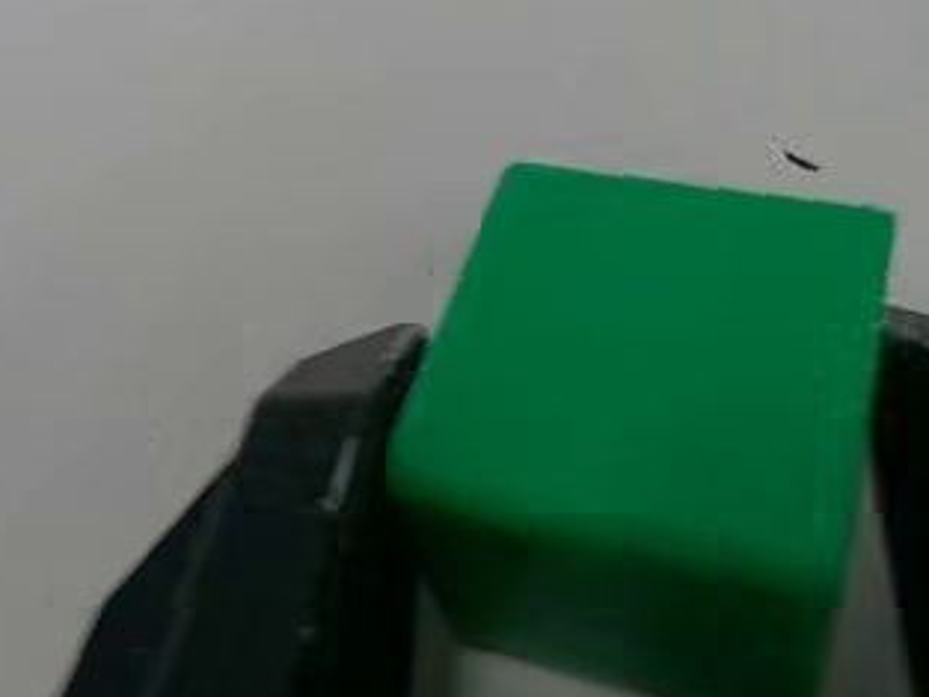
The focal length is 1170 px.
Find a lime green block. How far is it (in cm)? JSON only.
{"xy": [630, 437], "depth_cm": 7.3}
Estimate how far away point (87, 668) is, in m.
0.061
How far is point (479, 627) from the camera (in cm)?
8.9
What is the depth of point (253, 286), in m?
0.122
